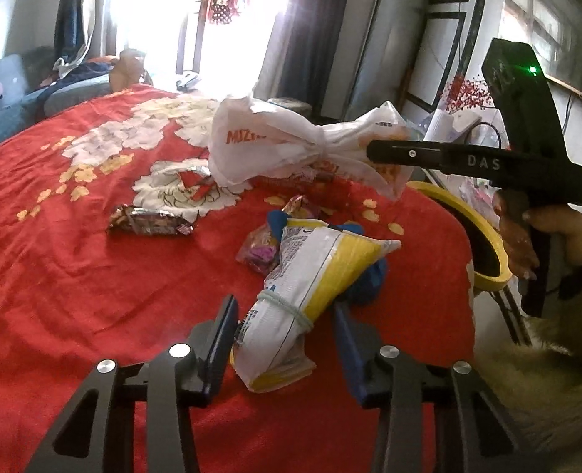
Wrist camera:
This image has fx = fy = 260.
By my estimate, the spot at column 303, row 305 is 11.0cm from the camera.
By my estimate, the spot at column 411, row 86 is 158.0cm from the camera.
By my estimate, the spot at column 464, row 131 is 99.7cm from the camera.
